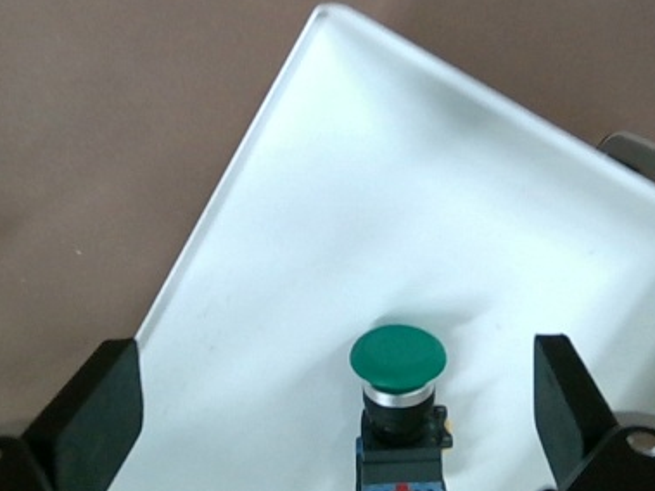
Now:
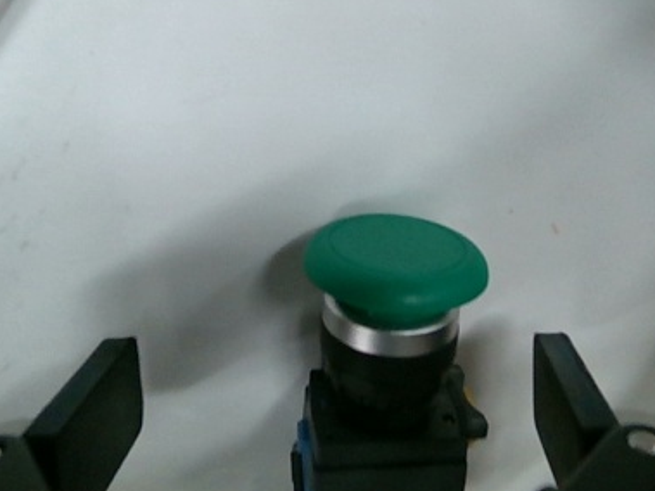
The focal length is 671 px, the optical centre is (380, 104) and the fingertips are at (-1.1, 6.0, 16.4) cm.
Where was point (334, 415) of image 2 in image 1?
[371, 435]
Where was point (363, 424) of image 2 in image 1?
[386, 440]
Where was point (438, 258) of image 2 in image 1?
[422, 352]
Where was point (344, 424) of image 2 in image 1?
[376, 440]
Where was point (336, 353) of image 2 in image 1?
[370, 406]
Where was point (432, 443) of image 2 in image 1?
[426, 449]
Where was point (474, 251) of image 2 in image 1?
[446, 345]
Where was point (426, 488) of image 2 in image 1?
[423, 473]
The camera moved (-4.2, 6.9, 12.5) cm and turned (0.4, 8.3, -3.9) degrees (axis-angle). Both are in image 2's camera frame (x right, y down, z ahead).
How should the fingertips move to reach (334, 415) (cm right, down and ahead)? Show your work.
Match in image 1: (371, 435)
Lens distortion: small
Corrected for the turn = (371, 435) rotated by (-0.4, -8.3, 3.9) degrees = (250, 441)
Shift in x = 250 − 334 = -84 px
Pixels from centre = 250 − 380 = -130 px
Depth = (focal length × move right − pixels from centre × move ahead) / shift = (671 × (-4.2) − (-130) × 12.5) / (-84) = (-2818.2 − (-1625)) / (-84) = -1193.2 / (-84) = 14.2 cm
Right of the camera = (x − centre x) × depth / focal length = (334 − 380) × 14.2 / 671 = -1.0 cm
Down from the camera = (y − centre y) × depth / focal length = (415 − 104) × 14.2 / 671 = 6.6 cm
Offset = (right, down, depth) − fingertips = (-1.0, 6.6, 14.2) − (-1.1, 6.0, 16.4) = (0.1, 0.6, -2.2) cm
Between the fingers? yes
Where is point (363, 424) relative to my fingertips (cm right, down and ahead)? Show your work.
Match in image 1: (386, 440)
Lens distortion: small
Corrected for the turn = (386, 440) rotated by (-0.4, -8.3, 3.9) degrees = (265, 446)
Shift in x = 265 − 363 = -98 px
Pixels from centre = 265 − 380 = -115 px
Depth = (focal length × move right − pixels from centre × move ahead) / shift = (671 × (-4.2) − (-115) × 12.5) / (-98) = (-2818.2 − (-1437.5)) / (-98) = -1380.7 / (-98) = 14.1 cm
Right of the camera = (x − centre x) × depth / focal length = (363 − 380) × 14.1 / 671 = -0.4 cm
Down from the camera = (y − centre y) × depth / focal length = (424 − 104) × 14.1 / 671 = 6.7 cm
Offset = (right, down, depth) − fingertips = (-0.4, 6.7, 14.1) − (-1.1, 6.0, 16.4) = (0.7, 0.7, -2.3) cm
Between the fingers? yes
